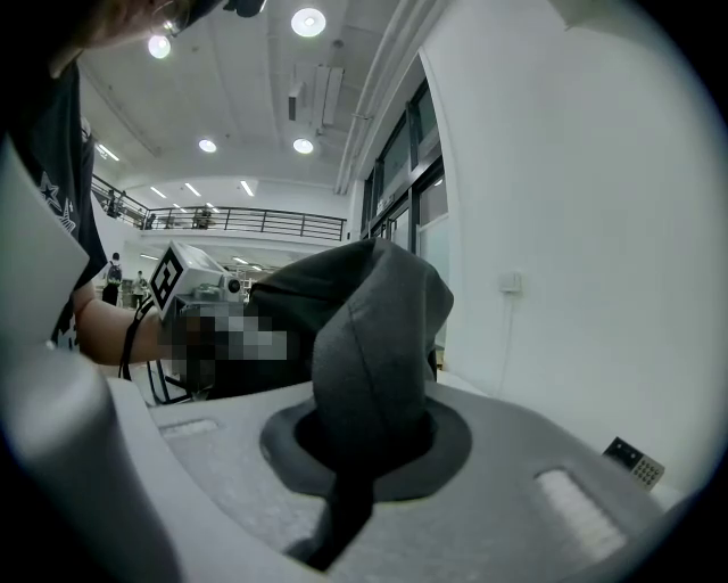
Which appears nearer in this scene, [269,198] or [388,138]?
[388,138]

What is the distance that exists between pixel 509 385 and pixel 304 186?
6.621 metres

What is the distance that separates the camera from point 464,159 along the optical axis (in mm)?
857

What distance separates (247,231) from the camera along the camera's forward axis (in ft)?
15.079

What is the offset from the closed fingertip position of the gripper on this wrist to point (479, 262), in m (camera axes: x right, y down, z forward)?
(0.605, -0.185, 0.692)

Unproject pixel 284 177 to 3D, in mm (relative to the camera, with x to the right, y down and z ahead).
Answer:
(-2629, -3635, 4779)

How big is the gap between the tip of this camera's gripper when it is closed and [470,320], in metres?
0.915

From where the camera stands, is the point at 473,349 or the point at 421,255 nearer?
the point at 473,349

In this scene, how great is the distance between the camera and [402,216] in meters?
2.435

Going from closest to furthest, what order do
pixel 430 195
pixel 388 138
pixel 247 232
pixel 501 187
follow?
pixel 501 187
pixel 430 195
pixel 388 138
pixel 247 232

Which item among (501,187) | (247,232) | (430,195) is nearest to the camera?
(501,187)

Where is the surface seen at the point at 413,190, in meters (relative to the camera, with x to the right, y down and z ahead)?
(0.619, -1.243, 1.990)

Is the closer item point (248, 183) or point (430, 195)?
point (430, 195)

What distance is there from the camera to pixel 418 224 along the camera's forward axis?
6.552 feet

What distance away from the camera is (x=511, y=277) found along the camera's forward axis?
616 mm

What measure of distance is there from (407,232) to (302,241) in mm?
3827

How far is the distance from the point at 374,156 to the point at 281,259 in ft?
15.816

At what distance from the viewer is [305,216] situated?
519.8 cm

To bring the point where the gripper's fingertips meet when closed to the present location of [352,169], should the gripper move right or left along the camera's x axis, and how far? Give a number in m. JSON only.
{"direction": "left", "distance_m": 0.366}

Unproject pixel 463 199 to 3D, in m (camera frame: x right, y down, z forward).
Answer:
(0.599, -0.536, 0.898)

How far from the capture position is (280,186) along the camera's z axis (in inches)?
197.46

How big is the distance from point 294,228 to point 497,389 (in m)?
5.920

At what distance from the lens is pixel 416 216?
2.000 meters

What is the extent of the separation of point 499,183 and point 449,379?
3.372 feet

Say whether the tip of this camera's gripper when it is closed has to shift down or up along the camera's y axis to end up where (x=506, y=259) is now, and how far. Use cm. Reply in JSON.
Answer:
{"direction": "up", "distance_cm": 18.4}

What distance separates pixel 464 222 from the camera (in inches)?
35.19

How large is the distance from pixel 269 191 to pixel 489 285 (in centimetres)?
655.0
